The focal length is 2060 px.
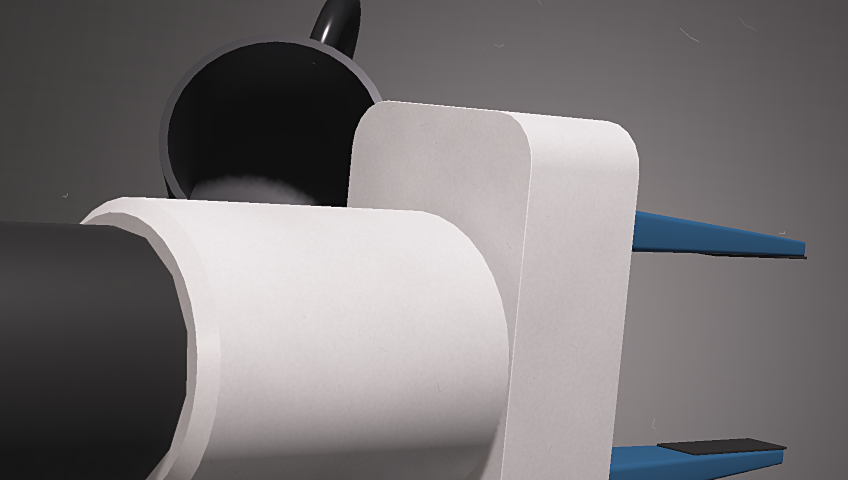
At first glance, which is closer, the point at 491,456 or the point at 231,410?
the point at 231,410

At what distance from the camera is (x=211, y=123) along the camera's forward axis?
2.442ft

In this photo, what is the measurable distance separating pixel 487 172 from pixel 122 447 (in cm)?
10.4

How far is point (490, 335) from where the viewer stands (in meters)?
0.416

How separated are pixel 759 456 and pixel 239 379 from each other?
186 mm

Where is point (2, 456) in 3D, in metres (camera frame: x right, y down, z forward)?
(-0.072, 0.037, 0.353)

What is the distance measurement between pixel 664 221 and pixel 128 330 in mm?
157

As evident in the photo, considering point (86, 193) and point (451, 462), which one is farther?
point (86, 193)

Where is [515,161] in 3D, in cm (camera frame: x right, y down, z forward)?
(1.9, -1.6, 42.3)

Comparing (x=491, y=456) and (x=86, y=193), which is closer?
(x=491, y=456)

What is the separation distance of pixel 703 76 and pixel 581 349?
379mm

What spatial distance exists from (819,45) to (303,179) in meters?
0.209

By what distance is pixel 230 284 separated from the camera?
1.236 ft

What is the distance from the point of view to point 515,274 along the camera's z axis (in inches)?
16.64

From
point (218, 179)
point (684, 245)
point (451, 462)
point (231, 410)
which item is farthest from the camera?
point (218, 179)

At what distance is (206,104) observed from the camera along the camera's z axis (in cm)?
72.7

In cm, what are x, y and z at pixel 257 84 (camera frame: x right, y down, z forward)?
(-6.0, -5.6, 73.5)

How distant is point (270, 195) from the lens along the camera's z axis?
0.770 meters

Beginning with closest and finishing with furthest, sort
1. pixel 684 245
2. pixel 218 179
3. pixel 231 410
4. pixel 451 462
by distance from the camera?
pixel 231 410, pixel 451 462, pixel 684 245, pixel 218 179

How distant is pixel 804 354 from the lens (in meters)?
0.759

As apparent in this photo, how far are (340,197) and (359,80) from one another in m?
0.079

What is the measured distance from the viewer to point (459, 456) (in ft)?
1.376

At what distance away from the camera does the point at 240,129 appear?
766 mm
